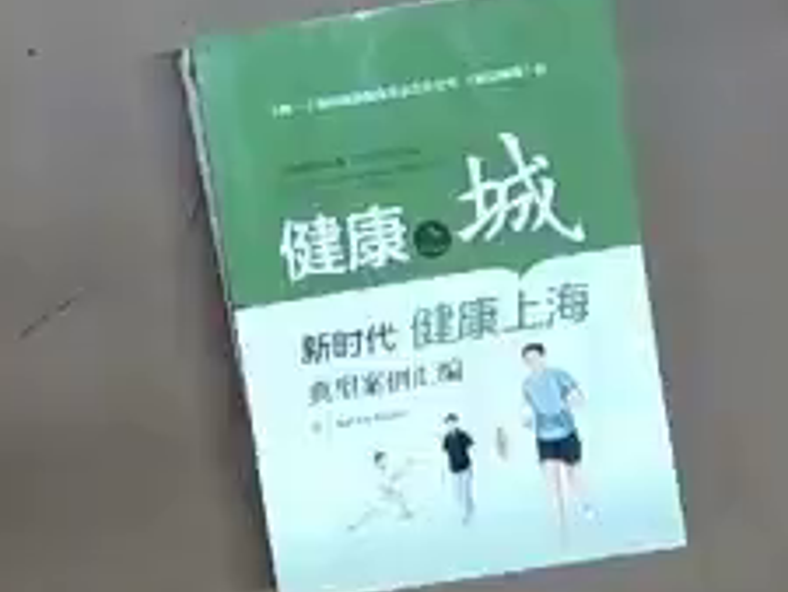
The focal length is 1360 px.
Input: How much is the width of the book?
Output: about 17.2 cm
